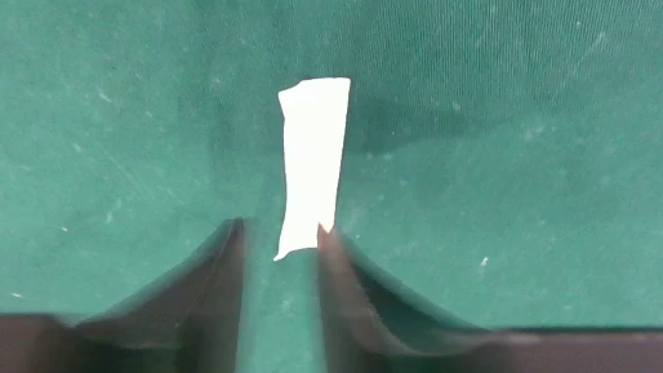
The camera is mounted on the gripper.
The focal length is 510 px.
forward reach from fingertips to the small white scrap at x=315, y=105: 1.4 in
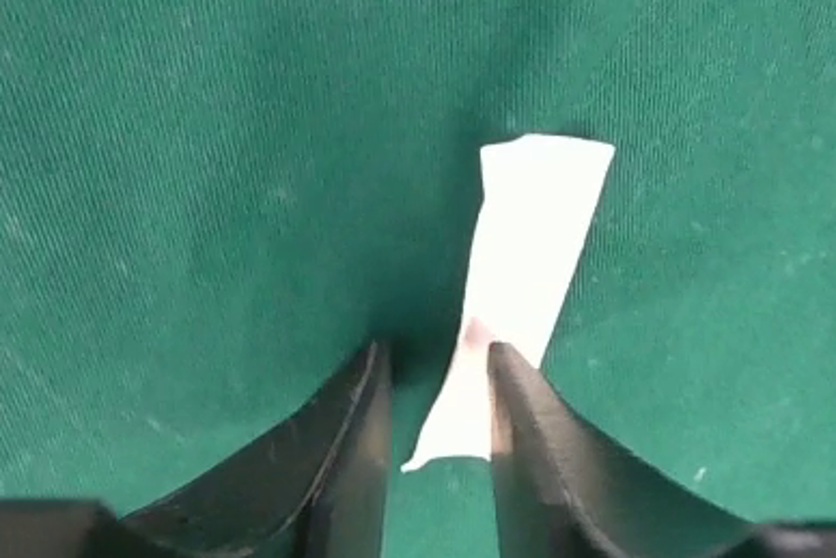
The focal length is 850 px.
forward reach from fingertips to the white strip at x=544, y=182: 0.7 in
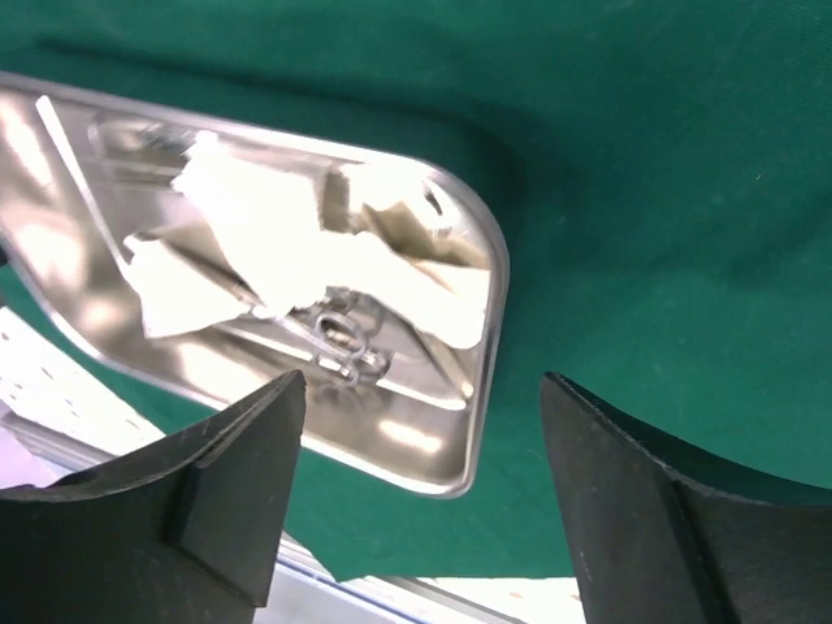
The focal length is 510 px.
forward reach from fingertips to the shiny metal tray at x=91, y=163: 5.4 in
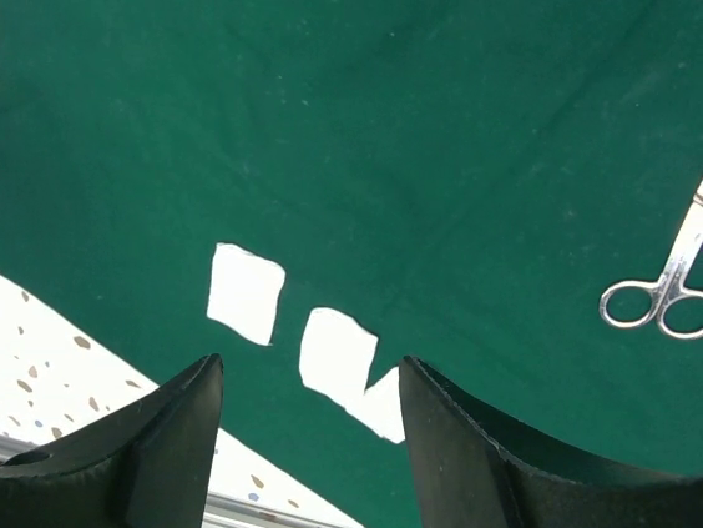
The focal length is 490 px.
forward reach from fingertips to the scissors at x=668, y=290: 3.1 in
